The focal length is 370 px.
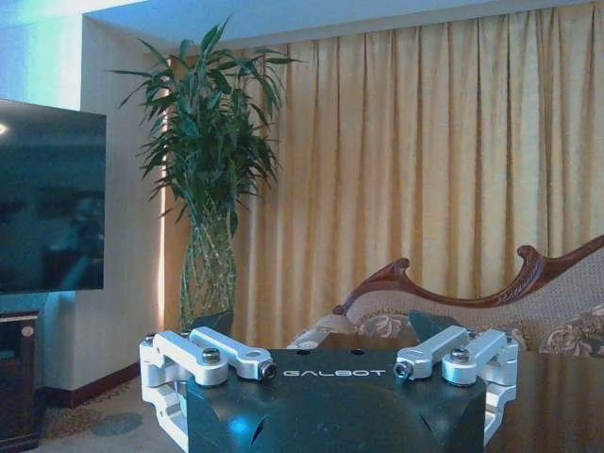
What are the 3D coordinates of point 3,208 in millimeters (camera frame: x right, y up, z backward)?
(-1435, 111, -1751)

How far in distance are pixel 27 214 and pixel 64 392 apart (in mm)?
1070

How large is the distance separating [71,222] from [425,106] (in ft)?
7.059

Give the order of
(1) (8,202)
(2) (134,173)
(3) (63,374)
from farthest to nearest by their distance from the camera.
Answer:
(2) (134,173) → (3) (63,374) → (1) (8,202)

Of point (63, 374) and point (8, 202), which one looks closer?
point (8, 202)

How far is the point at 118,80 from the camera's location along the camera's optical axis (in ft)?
7.964

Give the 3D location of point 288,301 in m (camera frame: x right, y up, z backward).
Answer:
(-0.108, -0.484, -2.557)

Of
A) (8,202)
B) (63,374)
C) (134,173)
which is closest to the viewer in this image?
(8,202)

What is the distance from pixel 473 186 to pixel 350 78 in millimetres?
1059

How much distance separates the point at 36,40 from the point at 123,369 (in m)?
2.157

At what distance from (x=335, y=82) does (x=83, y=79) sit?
1.562 metres

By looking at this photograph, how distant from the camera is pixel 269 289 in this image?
2.592m

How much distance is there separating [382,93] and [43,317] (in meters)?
2.479

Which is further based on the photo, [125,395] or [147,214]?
[147,214]

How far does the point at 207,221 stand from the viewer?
1982 millimetres

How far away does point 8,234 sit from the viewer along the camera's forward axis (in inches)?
69.22

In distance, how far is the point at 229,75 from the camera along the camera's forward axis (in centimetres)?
224.0

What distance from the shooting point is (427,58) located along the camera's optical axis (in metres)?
2.337

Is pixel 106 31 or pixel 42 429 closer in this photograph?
pixel 42 429

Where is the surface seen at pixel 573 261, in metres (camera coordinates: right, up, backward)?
(1.210, -0.137, -1.652)

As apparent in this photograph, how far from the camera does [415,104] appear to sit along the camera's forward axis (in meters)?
2.348

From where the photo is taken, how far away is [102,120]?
2.024 meters

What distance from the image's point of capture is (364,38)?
2.445 metres
